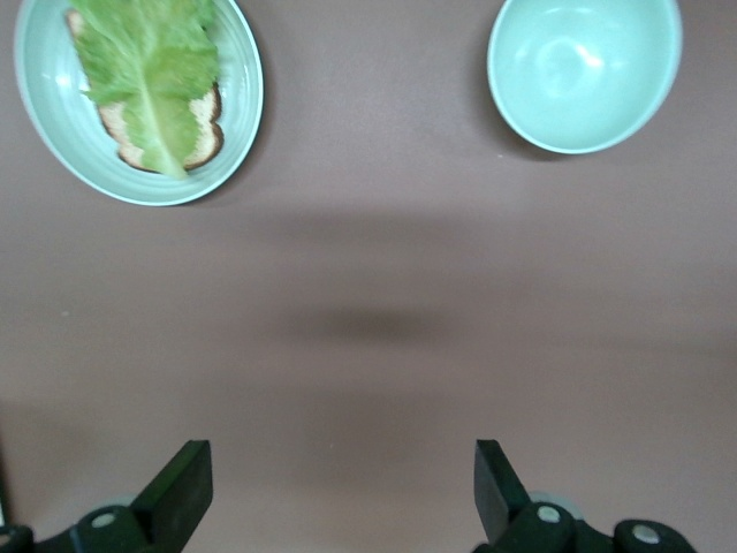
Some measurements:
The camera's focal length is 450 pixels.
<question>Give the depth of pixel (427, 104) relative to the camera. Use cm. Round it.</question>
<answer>roughly 38 cm</answer>
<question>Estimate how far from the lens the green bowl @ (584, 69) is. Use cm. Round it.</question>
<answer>roughly 36 cm</answer>
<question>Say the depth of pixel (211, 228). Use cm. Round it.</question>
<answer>roughly 41 cm</answer>
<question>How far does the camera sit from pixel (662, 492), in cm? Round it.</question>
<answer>roughly 48 cm</answer>
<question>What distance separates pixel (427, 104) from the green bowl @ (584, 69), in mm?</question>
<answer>roughly 127 mm</answer>
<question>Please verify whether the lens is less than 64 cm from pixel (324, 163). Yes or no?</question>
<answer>yes</answer>
